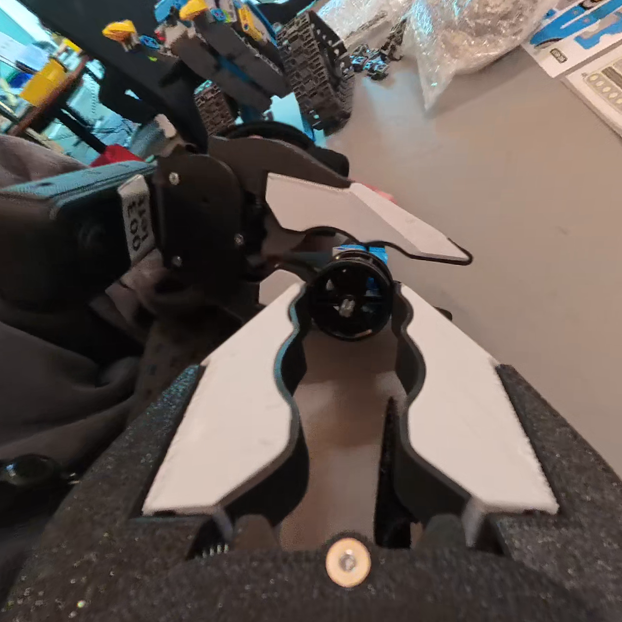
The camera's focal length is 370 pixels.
Determine whether the point at (45, 512) or the point at (453, 548) is closer to the camera.
=> point at (453, 548)
How far back from the lens is the point at (174, 12) in m? Leave out the unit.
=> 0.328
Estimate the distance that separates the point at (276, 461) and the point at (120, 262). Use m. Leave out the unit.
=> 0.144
Give me the direct distance from the point at (332, 507) to the point at (174, 12). Use m. Leave out the unit.
=> 0.390
How far is the point at (332, 507) from where the picture was taken in m? Leave out the unit.
=> 0.194
